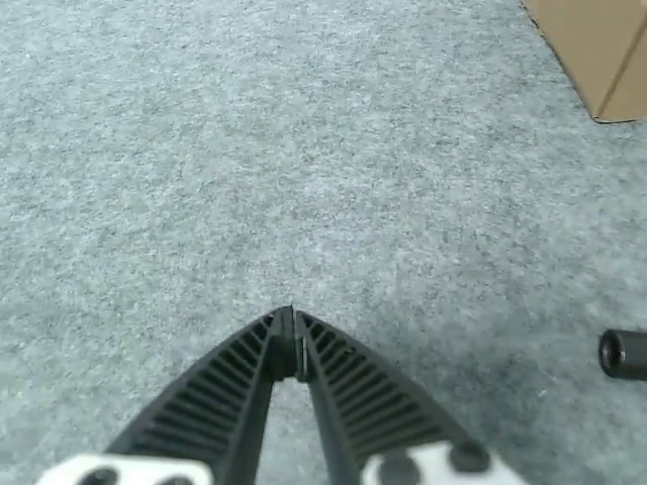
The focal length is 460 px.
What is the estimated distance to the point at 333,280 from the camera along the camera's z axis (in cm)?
20.9

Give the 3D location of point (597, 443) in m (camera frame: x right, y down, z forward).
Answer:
(0.099, 0.072, 0.163)

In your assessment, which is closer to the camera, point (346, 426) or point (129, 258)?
point (346, 426)

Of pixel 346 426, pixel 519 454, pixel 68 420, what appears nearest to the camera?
pixel 346 426

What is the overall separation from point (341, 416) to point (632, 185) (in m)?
0.207

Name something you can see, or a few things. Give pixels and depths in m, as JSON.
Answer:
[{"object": "box", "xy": [597, 51], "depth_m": 0.232}]

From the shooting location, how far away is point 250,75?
298mm

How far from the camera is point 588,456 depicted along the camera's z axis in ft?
0.530

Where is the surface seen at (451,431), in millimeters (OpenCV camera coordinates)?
(23, 33, 81)

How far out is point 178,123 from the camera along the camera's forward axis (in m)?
0.280

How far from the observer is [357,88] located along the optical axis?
281mm

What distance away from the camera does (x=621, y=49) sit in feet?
0.698

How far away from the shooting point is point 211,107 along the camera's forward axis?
285 millimetres

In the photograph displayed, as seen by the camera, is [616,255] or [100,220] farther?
[100,220]

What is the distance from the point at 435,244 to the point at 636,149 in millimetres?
119

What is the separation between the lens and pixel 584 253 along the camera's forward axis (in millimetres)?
204

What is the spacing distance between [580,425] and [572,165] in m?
0.129

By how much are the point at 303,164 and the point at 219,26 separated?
6.09 inches
